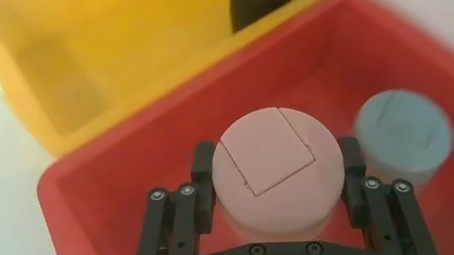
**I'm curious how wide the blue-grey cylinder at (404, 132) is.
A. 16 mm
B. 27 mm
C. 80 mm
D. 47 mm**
D.

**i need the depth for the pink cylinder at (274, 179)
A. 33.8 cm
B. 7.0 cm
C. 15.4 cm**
C.

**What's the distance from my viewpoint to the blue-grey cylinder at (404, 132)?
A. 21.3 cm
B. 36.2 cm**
A.

